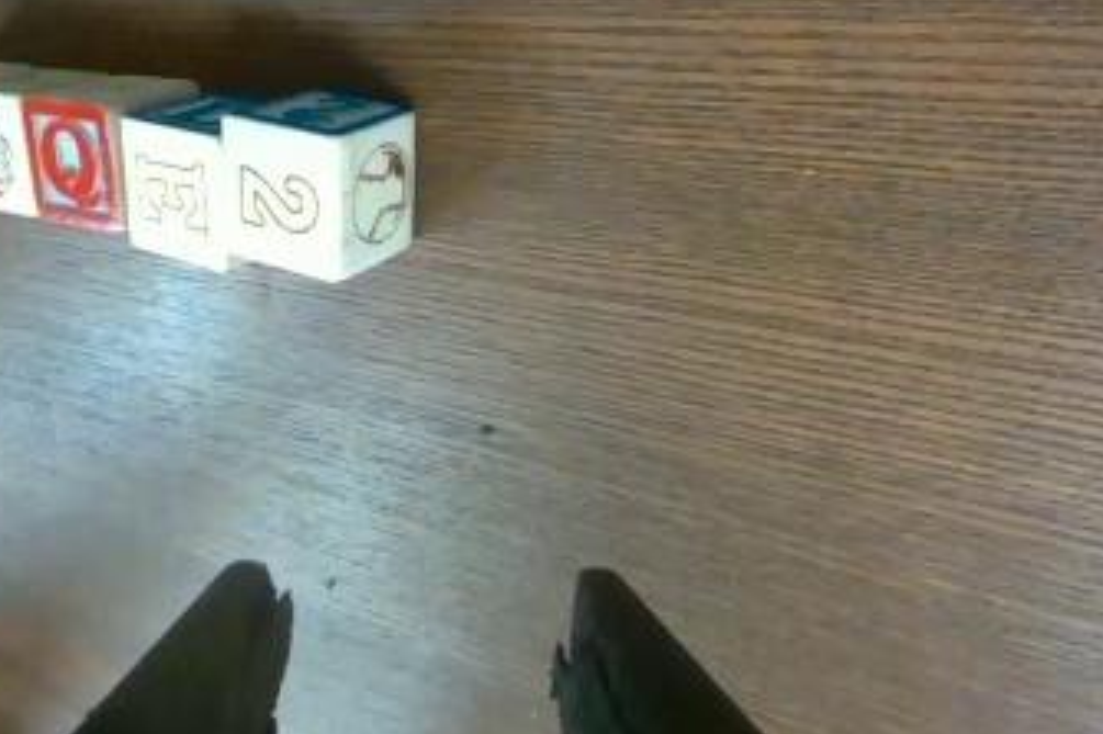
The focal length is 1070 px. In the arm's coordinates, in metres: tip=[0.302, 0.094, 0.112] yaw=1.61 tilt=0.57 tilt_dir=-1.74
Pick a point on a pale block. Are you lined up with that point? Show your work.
Pale block: pixel (317, 146)
Spot straight below the gripper: (779, 244)
Offset right in the picture ≈ -0.082 m
Offset up in the picture ≈ 0.013 m
Picture right, in the arm's axes = (cos(yaw), sin(yaw)) = (cos(1.61), sin(1.61)) = (-0.039, 0.999)
Picture up, in the arm's axes = (-sin(yaw), cos(yaw)) = (-0.999, -0.039)
Move = offset right × picture right + offset up × picture up = -0.082 × (-0.039, 0.999) + 0.013 × (-0.999, -0.039) = (-0.010, -0.082) m
Goal = tip + move = (0.302, 0.094) + (-0.010, -0.082) = (0.292, 0.012) m
Length of the move = √((-0.010)² + (-0.082)²) = 0.083 m
Lined up (within 0.02 m)? 0.083 ≥ 0.02, so no
